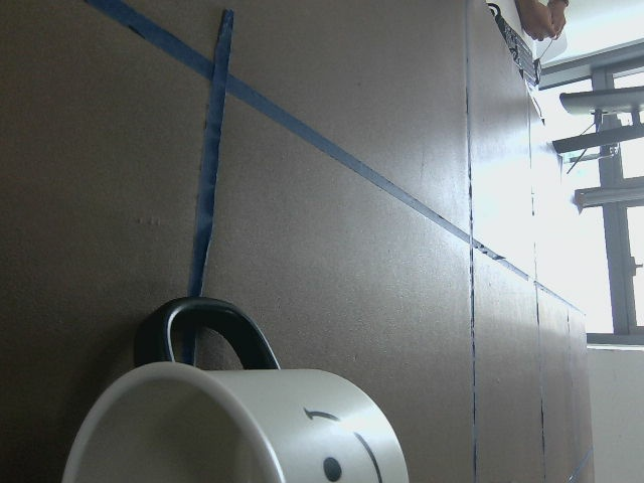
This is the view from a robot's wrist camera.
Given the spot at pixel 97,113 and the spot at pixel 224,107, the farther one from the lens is the spot at pixel 224,107.
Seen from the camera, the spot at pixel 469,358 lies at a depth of 0.513m.
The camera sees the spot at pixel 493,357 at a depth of 0.586m.
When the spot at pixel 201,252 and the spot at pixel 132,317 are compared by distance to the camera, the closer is the spot at pixel 132,317.
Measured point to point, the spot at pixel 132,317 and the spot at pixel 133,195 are 0.049m apart.
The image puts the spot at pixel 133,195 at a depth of 0.189m.
